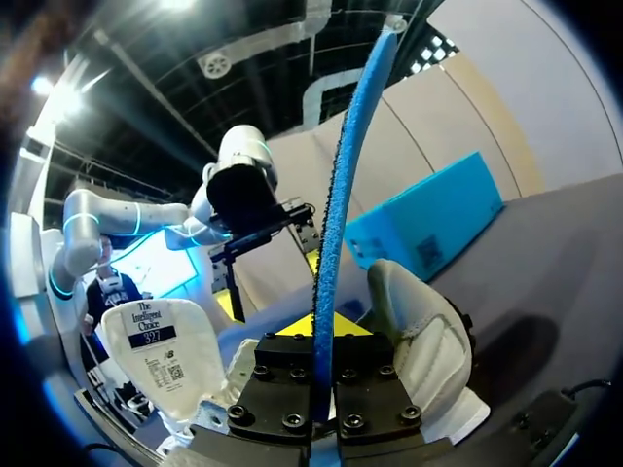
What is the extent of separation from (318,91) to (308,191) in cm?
396.5

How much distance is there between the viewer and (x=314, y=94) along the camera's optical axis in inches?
162.52

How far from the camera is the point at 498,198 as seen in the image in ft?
1.079

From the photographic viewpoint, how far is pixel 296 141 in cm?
175.5

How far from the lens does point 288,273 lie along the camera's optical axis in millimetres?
1657

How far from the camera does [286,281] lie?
1678mm

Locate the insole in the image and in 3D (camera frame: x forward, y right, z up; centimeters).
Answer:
(342,195), at (7.0, 0.6, 1.5)

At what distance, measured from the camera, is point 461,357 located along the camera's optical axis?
0.074 meters

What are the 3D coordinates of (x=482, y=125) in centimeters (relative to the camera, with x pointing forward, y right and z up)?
(133.6, 154.5, 112.6)

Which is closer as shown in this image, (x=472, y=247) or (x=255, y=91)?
(x=472, y=247)

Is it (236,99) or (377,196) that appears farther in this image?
(236,99)

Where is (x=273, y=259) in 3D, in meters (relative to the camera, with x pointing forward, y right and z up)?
(1.682, -0.440, -0.169)

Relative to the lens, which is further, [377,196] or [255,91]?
[255,91]

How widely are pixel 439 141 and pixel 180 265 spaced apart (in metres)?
2.790

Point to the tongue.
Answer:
[161,350]

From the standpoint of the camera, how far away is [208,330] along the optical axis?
111 millimetres

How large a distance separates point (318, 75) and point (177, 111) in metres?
3.172

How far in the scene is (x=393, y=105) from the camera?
5.340ft

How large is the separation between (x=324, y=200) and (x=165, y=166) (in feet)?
15.372
